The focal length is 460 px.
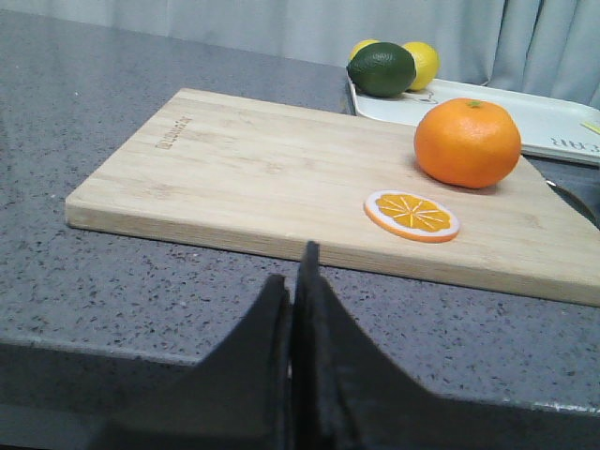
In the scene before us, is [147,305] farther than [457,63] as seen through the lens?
No

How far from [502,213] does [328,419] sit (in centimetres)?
28.3

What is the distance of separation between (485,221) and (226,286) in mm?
175

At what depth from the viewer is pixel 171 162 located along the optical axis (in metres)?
0.303

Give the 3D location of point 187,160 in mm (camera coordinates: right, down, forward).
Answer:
(-76, -29, 311)

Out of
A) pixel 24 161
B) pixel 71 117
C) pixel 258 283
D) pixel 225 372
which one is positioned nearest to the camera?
pixel 225 372

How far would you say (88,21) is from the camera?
2.436ft

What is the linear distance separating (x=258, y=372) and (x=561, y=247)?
27.1cm

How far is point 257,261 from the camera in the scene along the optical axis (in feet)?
0.821

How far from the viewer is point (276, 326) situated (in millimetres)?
94

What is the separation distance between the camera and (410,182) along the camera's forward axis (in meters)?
0.339

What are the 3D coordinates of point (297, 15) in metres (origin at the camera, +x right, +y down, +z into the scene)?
(-0.005, -0.299, 0.732)

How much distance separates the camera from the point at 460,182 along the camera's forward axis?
33.4 cm

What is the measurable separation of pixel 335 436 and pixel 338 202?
0.231 meters

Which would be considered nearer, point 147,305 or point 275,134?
point 147,305

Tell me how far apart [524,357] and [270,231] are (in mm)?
138

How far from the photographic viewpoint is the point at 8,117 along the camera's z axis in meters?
0.367

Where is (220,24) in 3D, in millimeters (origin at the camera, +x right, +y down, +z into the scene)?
(-128, -287, 739)

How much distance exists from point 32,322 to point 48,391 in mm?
29

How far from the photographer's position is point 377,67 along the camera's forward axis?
0.570 m

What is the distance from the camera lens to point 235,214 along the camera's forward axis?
260mm

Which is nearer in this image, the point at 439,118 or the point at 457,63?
the point at 439,118

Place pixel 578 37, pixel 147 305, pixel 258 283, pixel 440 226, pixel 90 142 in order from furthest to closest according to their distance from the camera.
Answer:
pixel 578 37 > pixel 90 142 > pixel 440 226 > pixel 258 283 > pixel 147 305
